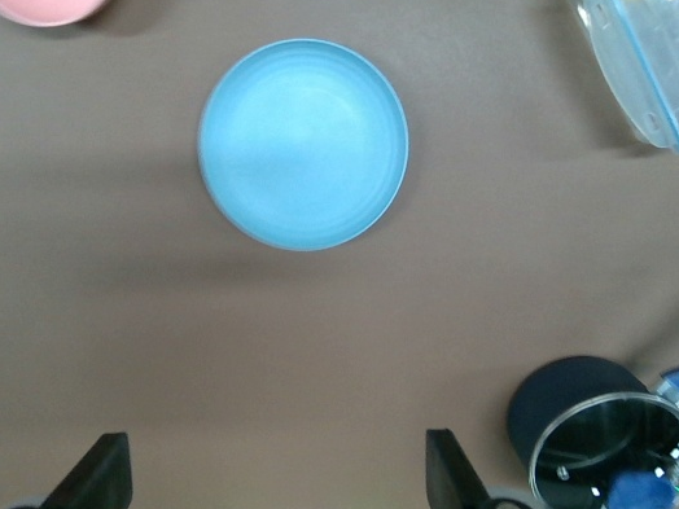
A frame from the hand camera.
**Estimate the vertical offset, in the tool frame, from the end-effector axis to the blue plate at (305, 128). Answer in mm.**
up 145 mm

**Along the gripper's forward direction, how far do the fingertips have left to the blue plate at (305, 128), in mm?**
353 mm

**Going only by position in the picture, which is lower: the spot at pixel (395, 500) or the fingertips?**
the spot at pixel (395, 500)

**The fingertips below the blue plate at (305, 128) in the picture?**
yes

